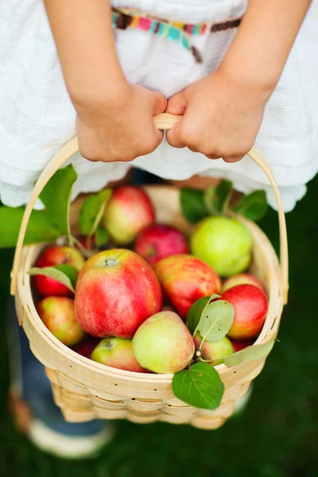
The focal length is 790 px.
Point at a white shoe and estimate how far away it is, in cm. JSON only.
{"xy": [67, 441], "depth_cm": 96.2}
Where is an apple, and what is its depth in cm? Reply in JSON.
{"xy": [116, 293], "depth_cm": 70.9}
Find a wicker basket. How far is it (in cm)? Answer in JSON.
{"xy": [140, 388], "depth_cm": 66.7}
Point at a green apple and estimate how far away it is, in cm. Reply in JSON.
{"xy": [163, 343], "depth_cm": 68.1}
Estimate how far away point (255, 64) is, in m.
0.650
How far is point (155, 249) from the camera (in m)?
0.840
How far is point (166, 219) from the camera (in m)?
0.924
